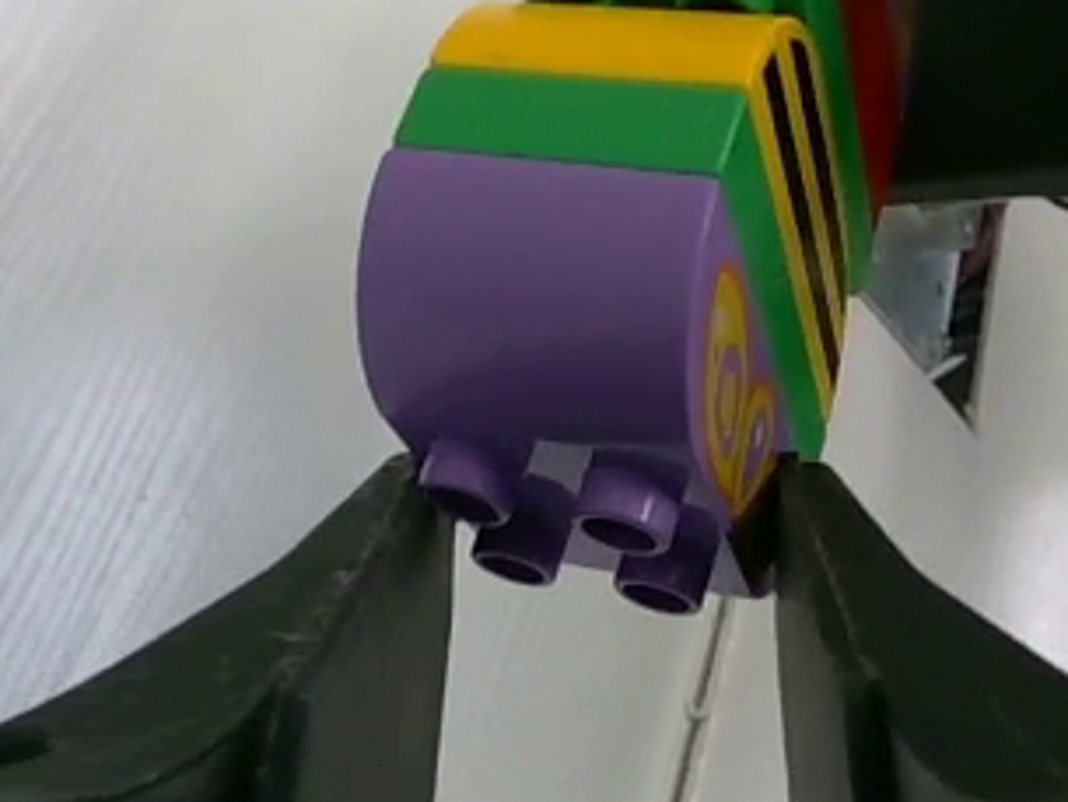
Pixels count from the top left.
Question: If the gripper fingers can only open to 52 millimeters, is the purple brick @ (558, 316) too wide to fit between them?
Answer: no

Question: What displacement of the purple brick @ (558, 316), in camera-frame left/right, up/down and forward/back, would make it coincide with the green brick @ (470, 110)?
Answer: 9 millimeters to the left / 19 millimeters up / 6 millimeters forward

